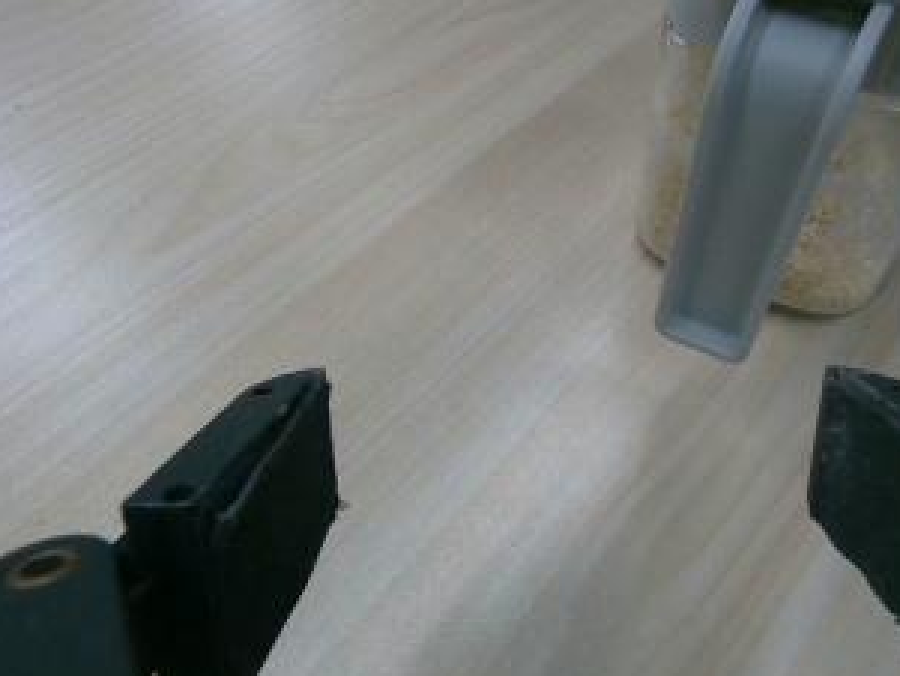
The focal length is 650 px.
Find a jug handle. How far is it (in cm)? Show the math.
Location: (799, 46)
Opposite edges: (698, 137), (817, 187)
Size in pixels = √((817 − 698)² + (187 − 137)²) = 129 px
Actual size ≈ 2.2 cm
Depth = focal length × actual size / size in pixels = 650 × 2.2 / 129 = 11.1 cm
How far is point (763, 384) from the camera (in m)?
0.17
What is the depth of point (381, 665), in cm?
13.1
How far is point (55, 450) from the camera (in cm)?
16.2
